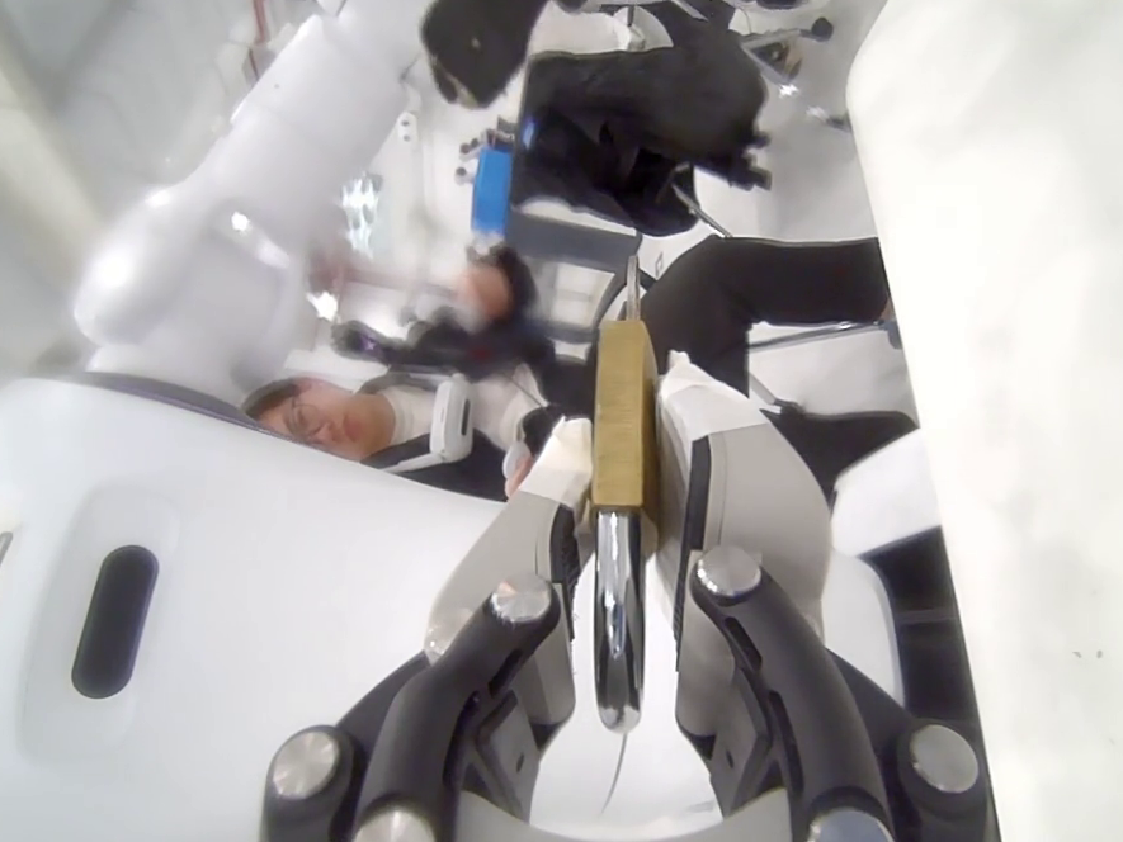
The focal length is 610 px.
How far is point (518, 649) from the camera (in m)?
0.08
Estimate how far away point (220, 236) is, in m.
0.41
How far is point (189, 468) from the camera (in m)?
0.32
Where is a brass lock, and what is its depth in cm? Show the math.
Position in the image: (622, 398)
Edges: (624, 317), (624, 731)
Size in the image = 731 − 317 = 414 px
True size ≈ 7.4 cm
Depth = focal length × true size / size in the image = 610 × 7.4 / 414 = 10.9 cm
